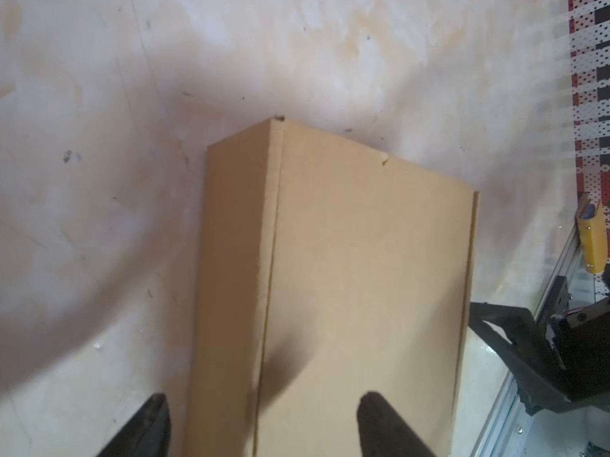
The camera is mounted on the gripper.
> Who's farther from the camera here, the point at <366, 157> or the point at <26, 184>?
point at <366, 157>
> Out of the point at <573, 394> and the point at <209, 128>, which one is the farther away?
point at <573, 394>
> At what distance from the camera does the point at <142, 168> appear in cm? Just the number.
11
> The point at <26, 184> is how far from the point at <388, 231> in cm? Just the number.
14
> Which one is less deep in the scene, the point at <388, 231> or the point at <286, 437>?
point at <286, 437>
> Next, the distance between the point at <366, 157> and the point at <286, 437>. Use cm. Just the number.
10
